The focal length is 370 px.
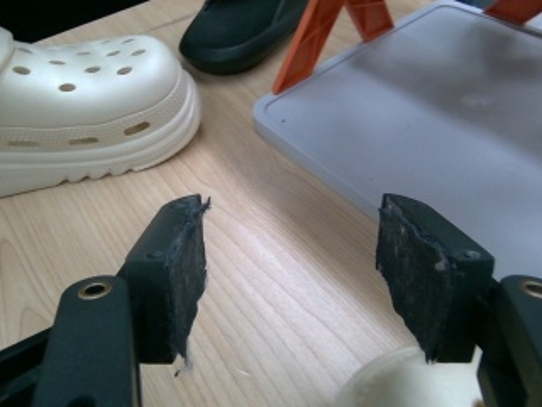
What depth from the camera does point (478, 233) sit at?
0.20 m

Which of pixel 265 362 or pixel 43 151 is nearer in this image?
pixel 265 362

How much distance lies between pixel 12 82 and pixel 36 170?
61 millimetres

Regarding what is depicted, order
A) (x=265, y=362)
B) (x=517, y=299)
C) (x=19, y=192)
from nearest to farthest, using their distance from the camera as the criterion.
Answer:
(x=517, y=299) → (x=265, y=362) → (x=19, y=192)

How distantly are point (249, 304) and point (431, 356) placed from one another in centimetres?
13.0

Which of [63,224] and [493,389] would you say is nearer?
[493,389]

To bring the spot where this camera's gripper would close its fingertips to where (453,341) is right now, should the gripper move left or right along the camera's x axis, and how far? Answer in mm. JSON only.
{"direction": "right", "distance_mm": 31}

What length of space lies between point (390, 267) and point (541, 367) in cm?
4.4

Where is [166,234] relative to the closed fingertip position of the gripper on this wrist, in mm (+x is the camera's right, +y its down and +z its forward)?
(-28, 0, -34)

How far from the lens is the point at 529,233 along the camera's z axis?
202mm

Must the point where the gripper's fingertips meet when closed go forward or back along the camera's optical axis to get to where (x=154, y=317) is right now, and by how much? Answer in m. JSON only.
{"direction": "back", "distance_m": 0.041}

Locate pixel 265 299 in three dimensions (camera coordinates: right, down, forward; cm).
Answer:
(-0.3, 5.2, 19.9)

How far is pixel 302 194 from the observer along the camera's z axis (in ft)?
0.79

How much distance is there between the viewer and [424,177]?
0.767 ft

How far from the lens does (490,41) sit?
0.32 metres

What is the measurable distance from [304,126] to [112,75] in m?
0.13

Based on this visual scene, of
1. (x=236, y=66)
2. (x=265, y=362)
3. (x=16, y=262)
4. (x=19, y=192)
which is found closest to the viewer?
(x=265, y=362)

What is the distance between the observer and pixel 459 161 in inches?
9.40

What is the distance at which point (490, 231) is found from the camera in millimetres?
204

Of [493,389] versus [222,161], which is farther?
[222,161]

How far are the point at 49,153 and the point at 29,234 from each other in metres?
0.06

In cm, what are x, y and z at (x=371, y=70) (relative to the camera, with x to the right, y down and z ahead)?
(8.3, -11.0, 30.7)

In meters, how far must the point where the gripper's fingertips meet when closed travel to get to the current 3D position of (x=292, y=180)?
0.14

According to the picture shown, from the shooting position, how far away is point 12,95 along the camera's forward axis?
21.1 cm

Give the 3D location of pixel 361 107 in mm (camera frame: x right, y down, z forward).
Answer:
(68, -72, 279)

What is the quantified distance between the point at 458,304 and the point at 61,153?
24.9 cm

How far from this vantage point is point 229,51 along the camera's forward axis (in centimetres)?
31.1
